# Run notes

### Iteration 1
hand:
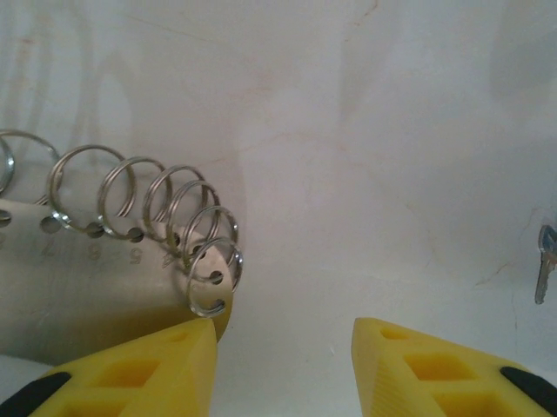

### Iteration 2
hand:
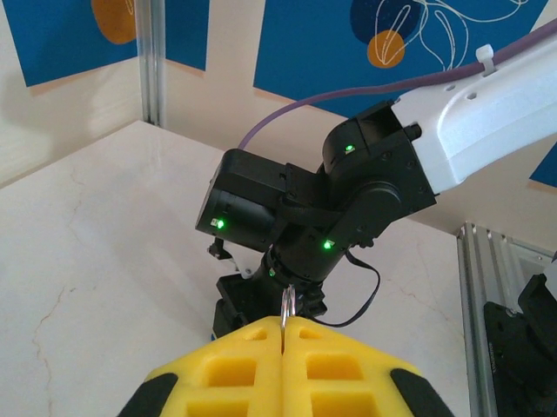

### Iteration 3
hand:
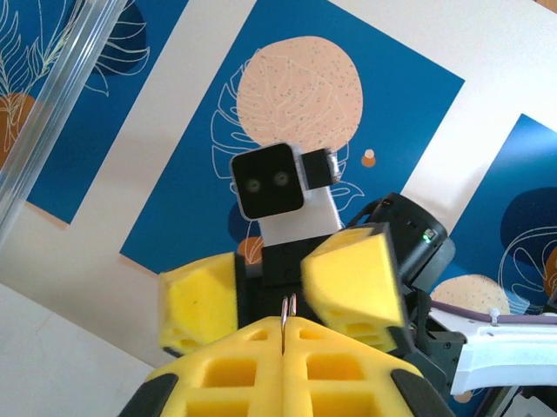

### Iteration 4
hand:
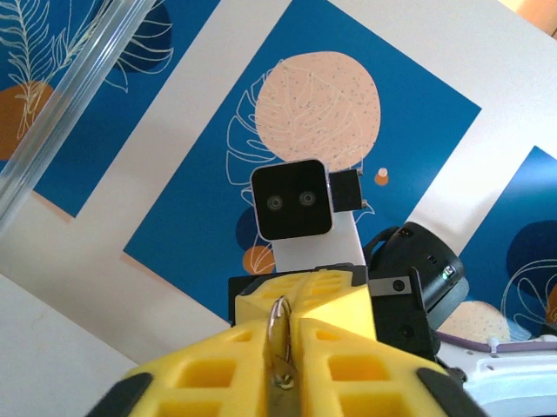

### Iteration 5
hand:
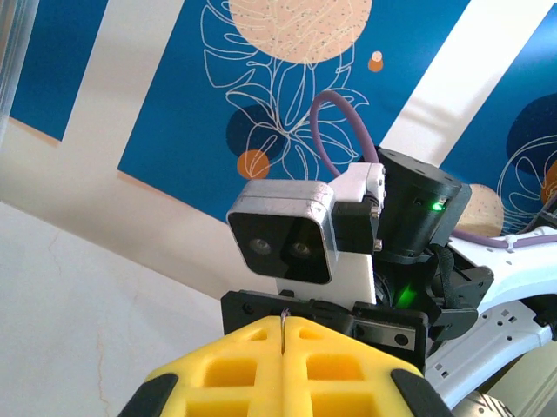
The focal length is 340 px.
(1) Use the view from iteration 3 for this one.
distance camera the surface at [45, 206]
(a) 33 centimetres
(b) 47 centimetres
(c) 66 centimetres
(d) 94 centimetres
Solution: c
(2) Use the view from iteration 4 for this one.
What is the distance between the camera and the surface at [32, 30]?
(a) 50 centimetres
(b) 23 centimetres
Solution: a
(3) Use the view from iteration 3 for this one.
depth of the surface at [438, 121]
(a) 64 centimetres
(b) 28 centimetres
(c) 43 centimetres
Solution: a
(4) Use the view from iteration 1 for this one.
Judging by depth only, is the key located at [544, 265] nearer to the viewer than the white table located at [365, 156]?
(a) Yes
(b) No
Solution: b
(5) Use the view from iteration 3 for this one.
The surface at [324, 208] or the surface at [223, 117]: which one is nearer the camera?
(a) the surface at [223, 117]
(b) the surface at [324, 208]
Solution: b
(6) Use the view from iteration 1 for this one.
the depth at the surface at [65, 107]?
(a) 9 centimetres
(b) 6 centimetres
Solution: a
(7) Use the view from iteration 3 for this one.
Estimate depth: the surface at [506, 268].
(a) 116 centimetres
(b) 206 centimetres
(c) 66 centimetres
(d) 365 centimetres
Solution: c
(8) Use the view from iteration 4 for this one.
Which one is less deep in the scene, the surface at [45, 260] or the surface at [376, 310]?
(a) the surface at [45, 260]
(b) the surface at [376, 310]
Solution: b
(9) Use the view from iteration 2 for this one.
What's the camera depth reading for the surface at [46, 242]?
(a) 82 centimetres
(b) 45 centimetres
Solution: b
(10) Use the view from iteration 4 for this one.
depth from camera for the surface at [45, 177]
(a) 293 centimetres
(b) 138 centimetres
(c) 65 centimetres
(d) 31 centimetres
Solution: c
